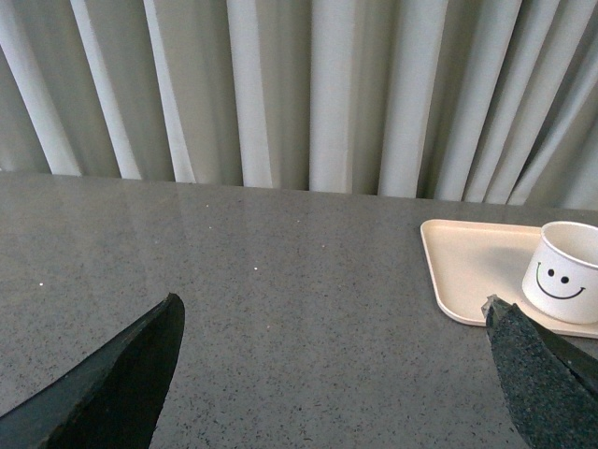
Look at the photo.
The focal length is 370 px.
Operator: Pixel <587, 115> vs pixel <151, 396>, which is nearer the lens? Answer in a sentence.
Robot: Of the two, pixel <587, 115> and pixel <151, 396>, the one nearest the camera is pixel <151, 396>.
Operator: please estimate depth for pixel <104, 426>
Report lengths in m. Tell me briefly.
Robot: The camera depth at pixel <104, 426> is 0.066 meters.
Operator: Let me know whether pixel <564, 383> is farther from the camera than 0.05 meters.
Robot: Yes.
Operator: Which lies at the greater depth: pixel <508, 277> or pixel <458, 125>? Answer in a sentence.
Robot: Of pixel <508, 277> and pixel <458, 125>, the one farther from the camera is pixel <458, 125>.
